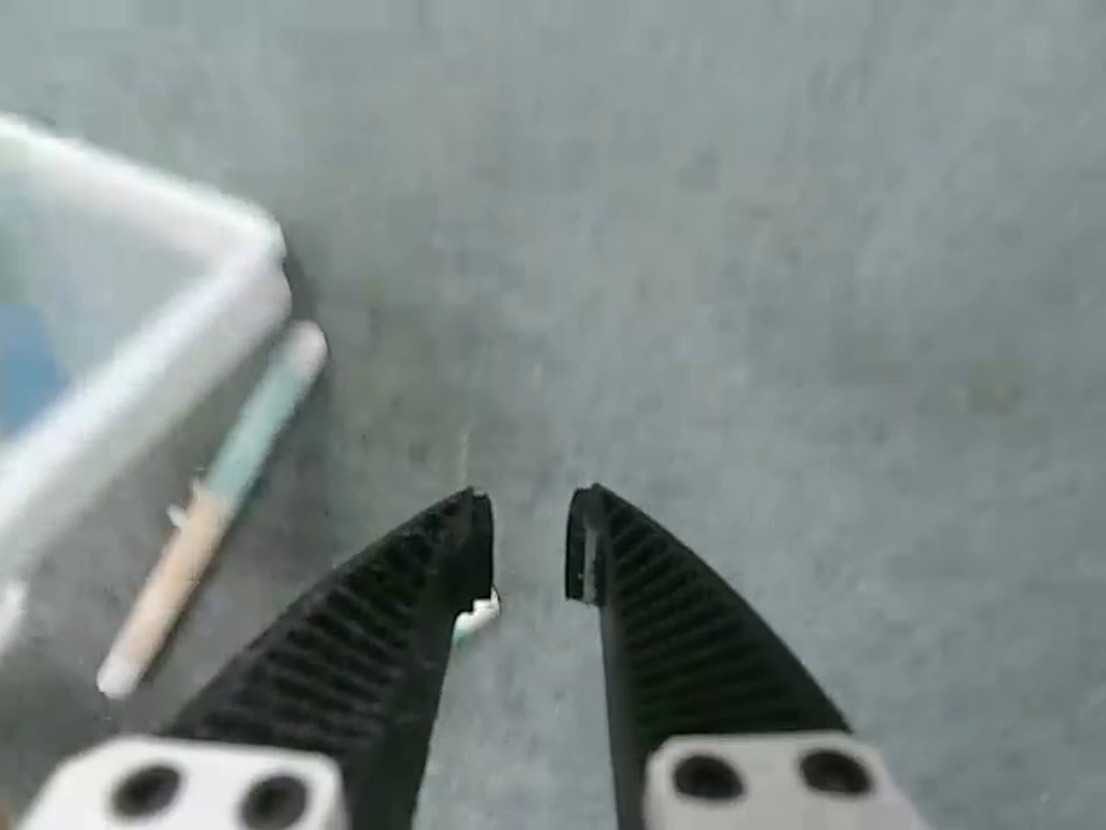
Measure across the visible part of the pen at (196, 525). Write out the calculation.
True span ≈ 14.6 cm
Opposite edges: (103, 690), (311, 323)
Apparent span = sqrt((311 - 103)^2 + (690 - 323)^2) = 422 px
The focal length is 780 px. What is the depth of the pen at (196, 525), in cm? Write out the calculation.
Distance from the camera = focal length * true span / apparent span = 780 * 14.6 / 422 = 27.0 cm
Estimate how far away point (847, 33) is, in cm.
25.9
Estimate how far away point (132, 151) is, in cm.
25.8
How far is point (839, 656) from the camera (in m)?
0.272
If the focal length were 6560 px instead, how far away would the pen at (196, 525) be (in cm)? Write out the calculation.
Distance from the camera = focal length * true span / apparent span = 6560 * 14.6 / 422 = 227.0 cm
